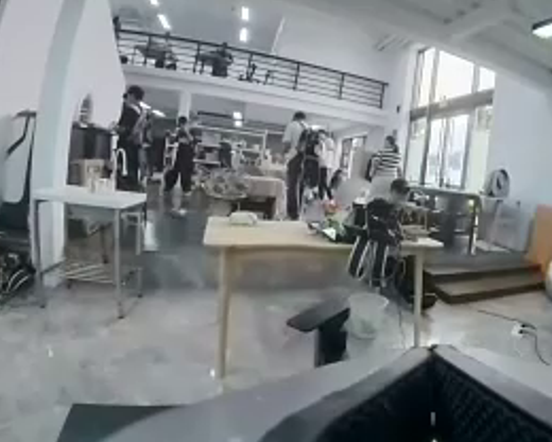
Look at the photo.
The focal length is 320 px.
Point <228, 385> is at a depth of 177.6 centimetres.
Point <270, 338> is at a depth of 227.9 centimetres.
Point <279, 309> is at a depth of 272.7 centimetres.
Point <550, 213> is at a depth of 305.9 centimetres.
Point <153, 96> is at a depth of 524.0 centimetres.
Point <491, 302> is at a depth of 264.7 centimetres.
